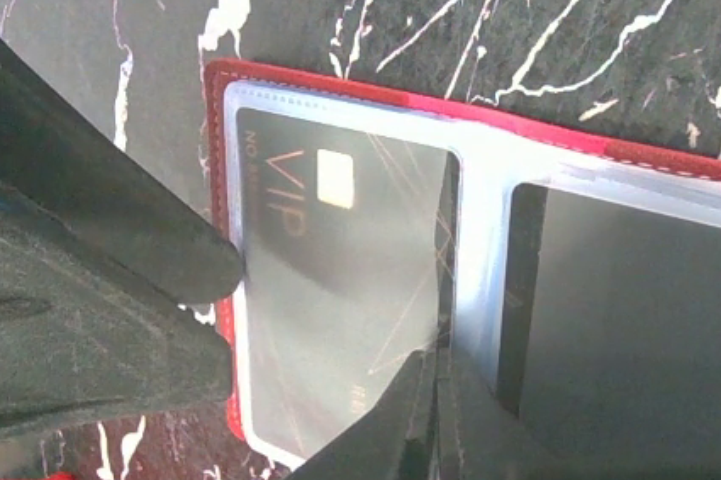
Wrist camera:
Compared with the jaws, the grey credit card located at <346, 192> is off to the left.
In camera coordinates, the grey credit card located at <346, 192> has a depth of 14.7 centimetres.
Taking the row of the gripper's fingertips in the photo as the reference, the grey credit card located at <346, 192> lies above it.
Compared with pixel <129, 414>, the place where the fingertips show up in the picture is higher.
